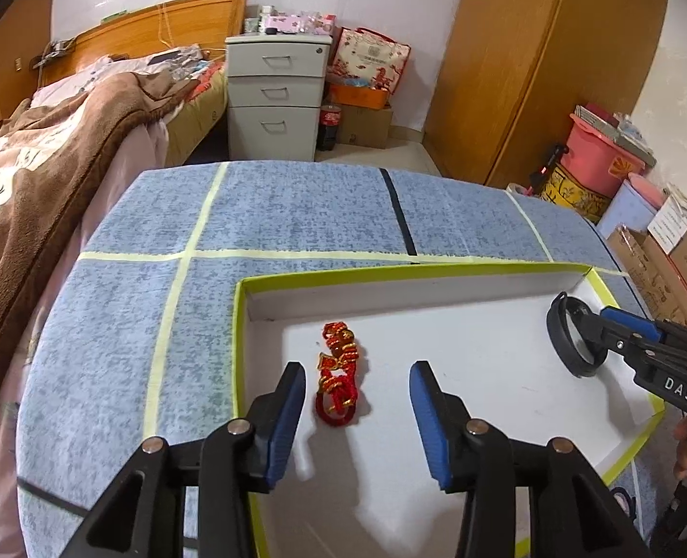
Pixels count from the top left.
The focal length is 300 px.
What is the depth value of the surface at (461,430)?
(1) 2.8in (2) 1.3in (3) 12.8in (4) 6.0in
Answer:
(1) 2.8in
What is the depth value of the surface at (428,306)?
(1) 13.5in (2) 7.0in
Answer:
(2) 7.0in
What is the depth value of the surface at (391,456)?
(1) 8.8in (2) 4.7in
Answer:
(2) 4.7in
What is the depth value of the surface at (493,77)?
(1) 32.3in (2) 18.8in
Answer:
(1) 32.3in
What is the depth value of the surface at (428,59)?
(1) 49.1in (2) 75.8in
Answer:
(1) 49.1in
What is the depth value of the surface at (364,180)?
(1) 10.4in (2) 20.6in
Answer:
(1) 10.4in
